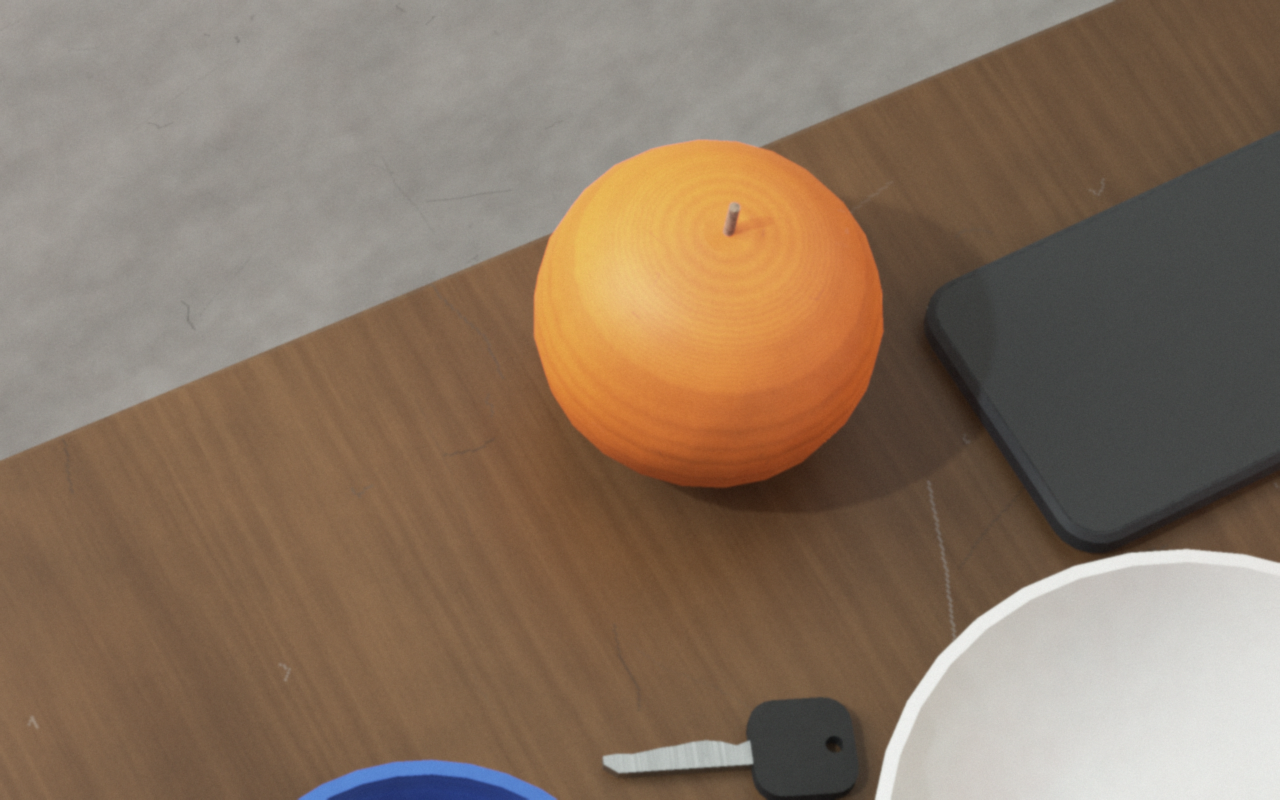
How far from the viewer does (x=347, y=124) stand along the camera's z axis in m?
1.505

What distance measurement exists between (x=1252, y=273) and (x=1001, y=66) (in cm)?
8.0

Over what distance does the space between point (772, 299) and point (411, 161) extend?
0.566 metres

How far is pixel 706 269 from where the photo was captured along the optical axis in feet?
3.264

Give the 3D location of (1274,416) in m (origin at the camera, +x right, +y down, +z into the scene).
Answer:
(0.144, 0.004, 1.064)

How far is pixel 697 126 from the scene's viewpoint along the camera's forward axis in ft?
5.361

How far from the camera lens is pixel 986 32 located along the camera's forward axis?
1689mm

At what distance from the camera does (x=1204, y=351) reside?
1.071m

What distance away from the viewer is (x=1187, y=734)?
40.42 inches

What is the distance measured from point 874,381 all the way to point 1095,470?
5.5cm

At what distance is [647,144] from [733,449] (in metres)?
0.629

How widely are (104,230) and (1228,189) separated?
496mm

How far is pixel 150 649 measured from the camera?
101.5 cm

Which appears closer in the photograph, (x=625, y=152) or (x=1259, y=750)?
(x=1259, y=750)

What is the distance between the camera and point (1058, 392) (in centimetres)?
106.1

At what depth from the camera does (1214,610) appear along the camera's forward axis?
40.29 inches

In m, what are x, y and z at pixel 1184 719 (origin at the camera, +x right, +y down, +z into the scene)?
(0.119, 0.070, 1.027)

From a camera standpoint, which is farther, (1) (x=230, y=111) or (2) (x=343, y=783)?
(1) (x=230, y=111)

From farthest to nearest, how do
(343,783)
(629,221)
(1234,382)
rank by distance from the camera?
(1234,382) > (629,221) > (343,783)

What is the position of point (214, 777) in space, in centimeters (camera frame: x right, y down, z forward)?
(-9.1, 8.1, 100.2)

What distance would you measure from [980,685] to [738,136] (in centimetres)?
66.9

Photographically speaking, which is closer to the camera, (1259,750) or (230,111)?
(1259,750)

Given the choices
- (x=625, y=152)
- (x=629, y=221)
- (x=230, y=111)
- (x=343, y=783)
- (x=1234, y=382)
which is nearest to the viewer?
(x=343, y=783)
